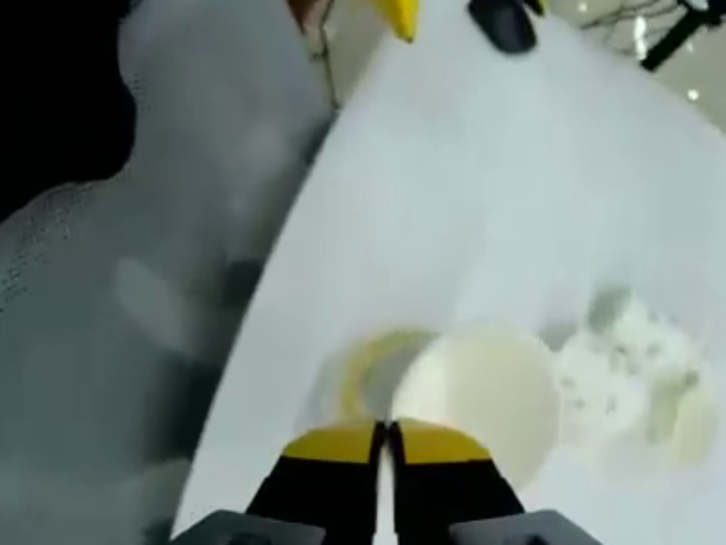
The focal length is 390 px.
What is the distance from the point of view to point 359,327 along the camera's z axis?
27.4 cm

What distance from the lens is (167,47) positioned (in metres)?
0.162

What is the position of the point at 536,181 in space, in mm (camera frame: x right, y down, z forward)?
(154, -79, 320)

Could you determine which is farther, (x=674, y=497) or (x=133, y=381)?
(x=674, y=497)

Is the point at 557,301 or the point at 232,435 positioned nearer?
the point at 232,435

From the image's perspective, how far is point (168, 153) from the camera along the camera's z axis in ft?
0.640

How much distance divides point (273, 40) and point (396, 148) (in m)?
0.133

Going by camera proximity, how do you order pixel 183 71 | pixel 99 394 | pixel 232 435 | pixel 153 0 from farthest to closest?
pixel 232 435 → pixel 99 394 → pixel 183 71 → pixel 153 0

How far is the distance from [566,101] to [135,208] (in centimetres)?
40.2

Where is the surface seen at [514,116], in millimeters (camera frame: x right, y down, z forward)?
(142, -146, 334)

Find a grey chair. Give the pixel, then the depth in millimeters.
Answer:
[92, 333], 187 millimeters

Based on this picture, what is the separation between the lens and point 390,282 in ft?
0.934

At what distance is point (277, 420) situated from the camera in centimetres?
25.4

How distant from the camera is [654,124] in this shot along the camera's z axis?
1.208 ft

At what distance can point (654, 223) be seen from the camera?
1.093 ft

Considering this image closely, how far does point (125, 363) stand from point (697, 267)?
0.544 m

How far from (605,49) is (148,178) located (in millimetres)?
535

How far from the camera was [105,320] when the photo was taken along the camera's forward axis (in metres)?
0.194
